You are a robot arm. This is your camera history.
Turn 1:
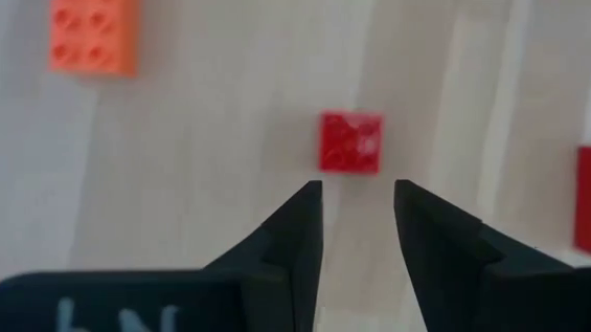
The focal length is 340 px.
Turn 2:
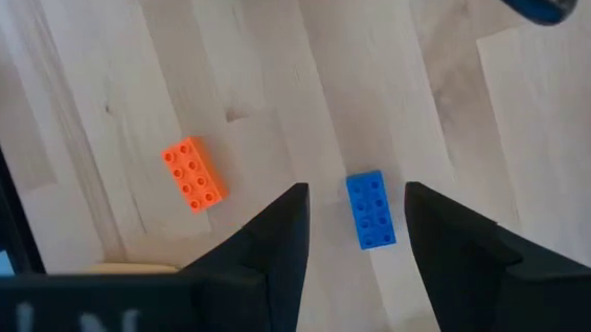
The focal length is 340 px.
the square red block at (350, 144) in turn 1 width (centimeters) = 3.2
